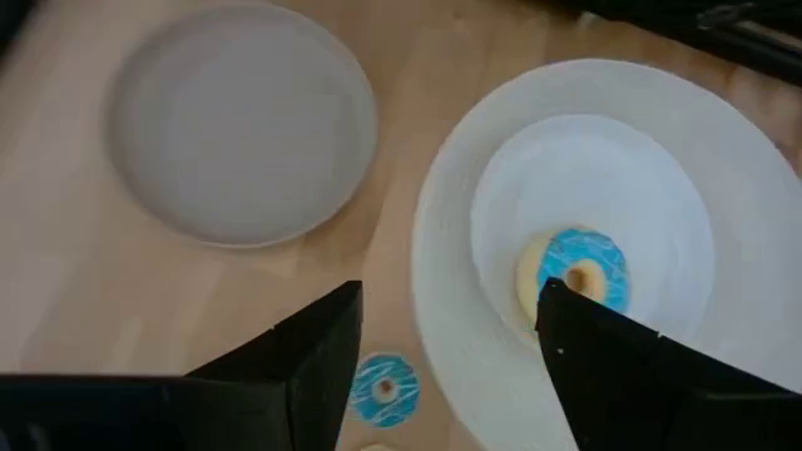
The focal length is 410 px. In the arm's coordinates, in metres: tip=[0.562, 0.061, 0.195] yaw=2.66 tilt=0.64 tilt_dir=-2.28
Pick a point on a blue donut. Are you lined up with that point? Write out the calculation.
Blue donut: at (385, 368)
Spot straight below the gripper: (376, 327)
Error right in the image ≈ 0.006 m
Error up in the image ≈ -0.029 m
Image right, in the arm's axes = (cos(yaw), sin(yaw)) = (cos(2.66), sin(2.66)) = (-0.886, 0.463)
Image up, in the arm's axes = (-sin(yaw), cos(yaw)) = (-0.463, -0.886)
Move = error right × image right + error up × image up = 0.006 × (-0.886, 0.463) + (-0.029) × (-0.463, -0.886) = (0.008, 0.028) m
New position = tip + move = (0.562, 0.061) + (0.008, 0.028) = (0.570, 0.089) m
Length of the move = √(0.008² + 0.028²) = 0.029 m
Lined up (within 0.02 m)? 0.029 ≥ 0.02, so no
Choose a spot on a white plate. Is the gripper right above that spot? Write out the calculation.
White plate: at (243, 113)
Spot straight below the gripper: (376, 327)
Error right in the image ≈ -0.105 m
Error up in the image ≈ 0.157 m
Image right, in the arm's axes = (cos(yaw), sin(yaw)) = (cos(2.66), sin(2.66)) = (-0.886, 0.463)
Image up, in the arm's axes = (-sin(yaw), cos(yaw)) = (-0.463, -0.886)
Move = error right × image right + error up × image up = -0.105 × (-0.886, 0.463) + 0.157 × (-0.463, -0.886) = (0.020, -0.188) m
New position = tip + move = (0.562, 0.061) + (0.020, -0.188) = (0.582, -0.127) m
Length of the move = √(0.020² + (-0.188)²) = 0.189 m
Lined up (within 0.02 m)? 0.189 ≥ 0.02, so no
